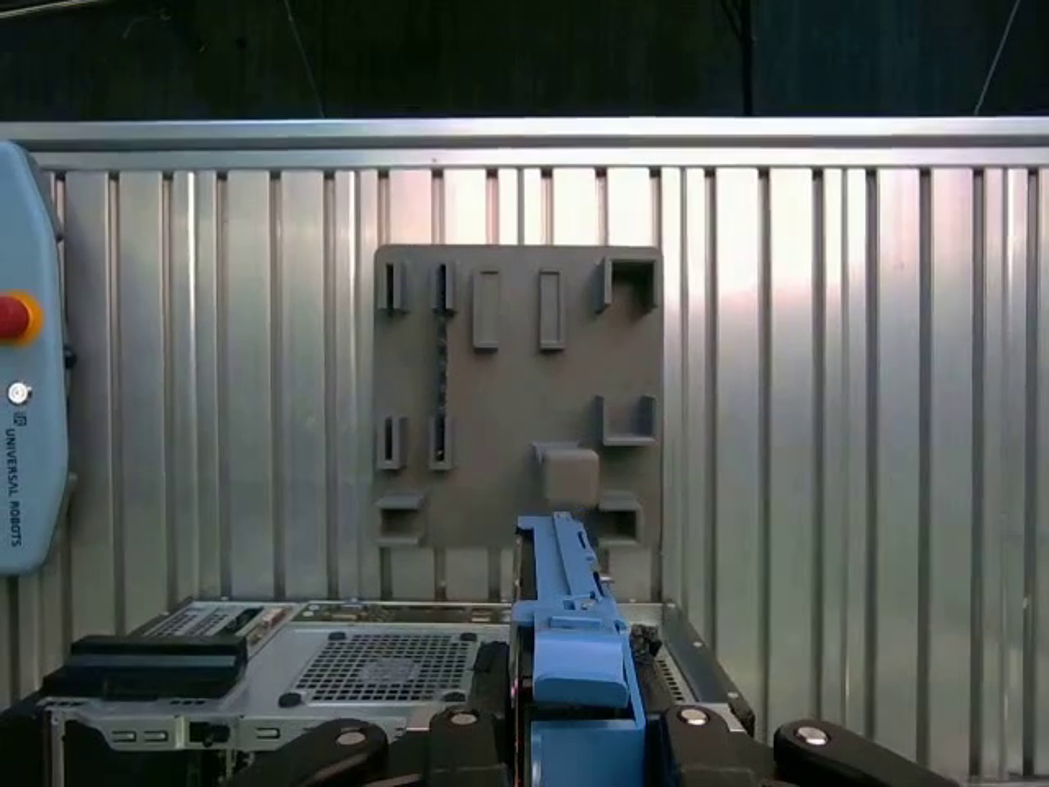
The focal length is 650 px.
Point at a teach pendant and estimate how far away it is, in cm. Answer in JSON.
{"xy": [25, 427], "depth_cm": 42.9}
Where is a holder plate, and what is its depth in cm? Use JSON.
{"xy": [517, 328], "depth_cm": 46.0}
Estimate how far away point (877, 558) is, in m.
0.476
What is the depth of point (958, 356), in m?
0.473
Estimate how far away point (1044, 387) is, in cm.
47.3
